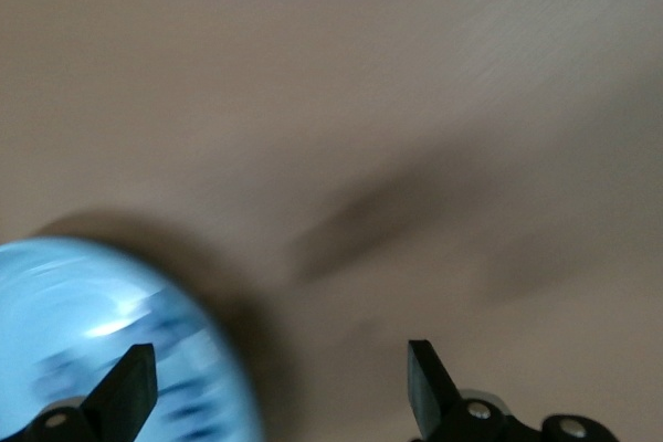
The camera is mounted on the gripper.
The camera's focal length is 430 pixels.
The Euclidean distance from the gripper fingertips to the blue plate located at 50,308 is 15.0 centimetres.
